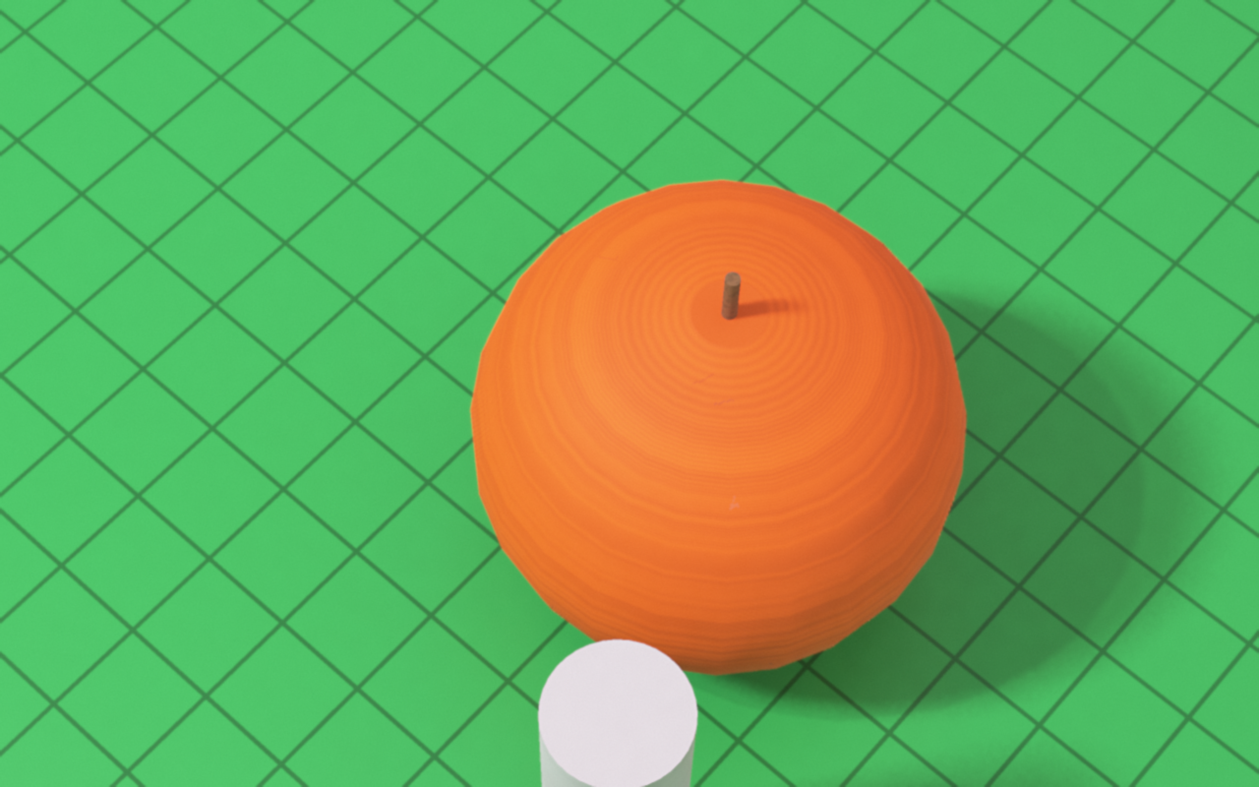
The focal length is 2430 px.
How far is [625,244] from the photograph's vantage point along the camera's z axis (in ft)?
1.25

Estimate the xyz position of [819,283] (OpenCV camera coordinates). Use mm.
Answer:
(29, -17, 375)

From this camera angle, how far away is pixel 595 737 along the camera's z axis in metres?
0.33

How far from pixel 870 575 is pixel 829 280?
1.83 inches

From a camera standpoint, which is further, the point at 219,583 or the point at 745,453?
the point at 219,583

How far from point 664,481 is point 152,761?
0.11 metres

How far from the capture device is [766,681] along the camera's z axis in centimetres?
42.2

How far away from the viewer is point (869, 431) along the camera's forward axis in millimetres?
369

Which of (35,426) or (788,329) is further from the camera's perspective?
(35,426)

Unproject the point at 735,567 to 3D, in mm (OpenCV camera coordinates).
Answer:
(16, 26, 368)

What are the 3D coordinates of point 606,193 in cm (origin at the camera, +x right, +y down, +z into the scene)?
(-0.4, -3.9, 46.9)

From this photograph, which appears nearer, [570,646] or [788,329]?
[788,329]

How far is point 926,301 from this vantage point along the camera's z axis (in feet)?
1.29

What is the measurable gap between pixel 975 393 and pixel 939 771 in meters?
0.07

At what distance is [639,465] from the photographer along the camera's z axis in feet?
1.20

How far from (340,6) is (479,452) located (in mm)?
135

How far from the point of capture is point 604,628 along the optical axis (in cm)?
38.6

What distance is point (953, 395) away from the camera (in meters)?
0.39

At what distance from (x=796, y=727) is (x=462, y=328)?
9.9 cm

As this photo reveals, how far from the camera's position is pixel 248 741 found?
1.362 feet

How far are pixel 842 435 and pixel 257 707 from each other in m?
0.12
